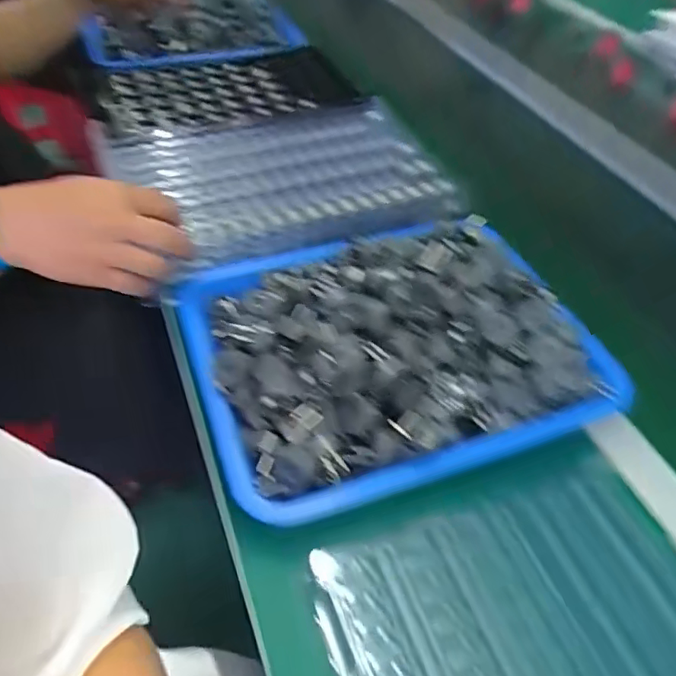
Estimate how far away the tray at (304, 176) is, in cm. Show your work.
Endpoints: (100, 144), (463, 212)
Actual size ≈ 41.7 cm
Apparent size = √((463 − 100)² + (212 − 144)²) = 369 px
Focal length ≈ 560 px
Depth = focal length × actual size / apparent size = 560 × 41.7 / 369 = 63.3 cm
